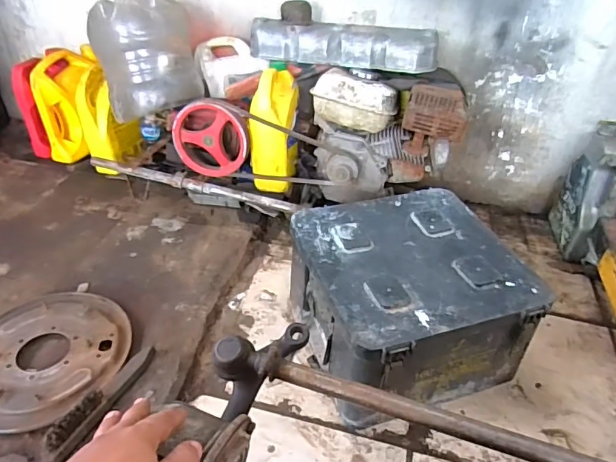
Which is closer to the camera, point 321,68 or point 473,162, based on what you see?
point 321,68

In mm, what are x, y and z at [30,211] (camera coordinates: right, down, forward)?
(-714, -50, 1215)

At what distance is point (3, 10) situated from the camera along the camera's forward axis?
1284mm

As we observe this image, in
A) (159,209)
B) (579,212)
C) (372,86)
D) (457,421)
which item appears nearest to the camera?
(457,421)

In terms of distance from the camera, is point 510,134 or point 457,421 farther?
point 510,134

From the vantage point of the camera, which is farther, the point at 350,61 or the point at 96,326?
the point at 350,61

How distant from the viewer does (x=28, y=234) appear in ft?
3.775

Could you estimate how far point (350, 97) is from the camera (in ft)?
3.355

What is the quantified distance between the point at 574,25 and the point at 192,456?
111.8 centimetres

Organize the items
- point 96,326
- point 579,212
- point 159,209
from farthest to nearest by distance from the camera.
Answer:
point 159,209
point 579,212
point 96,326

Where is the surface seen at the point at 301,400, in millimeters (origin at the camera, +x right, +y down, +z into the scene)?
(-12, 307, 852)

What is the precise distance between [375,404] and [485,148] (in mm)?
962

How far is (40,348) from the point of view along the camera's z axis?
2.883ft

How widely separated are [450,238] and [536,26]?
543 millimetres

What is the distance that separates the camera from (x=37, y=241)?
1126mm

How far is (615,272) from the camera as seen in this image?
0.939m

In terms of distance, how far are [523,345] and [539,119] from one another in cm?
61.9

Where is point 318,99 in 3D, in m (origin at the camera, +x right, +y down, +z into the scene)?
(0.025, -0.294, 1.045)

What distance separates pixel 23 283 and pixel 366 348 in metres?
0.773

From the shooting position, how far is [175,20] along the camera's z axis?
109.7cm

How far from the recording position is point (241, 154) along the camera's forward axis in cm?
111.6

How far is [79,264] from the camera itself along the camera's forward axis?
1.072m

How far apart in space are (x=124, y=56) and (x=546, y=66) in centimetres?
98.3
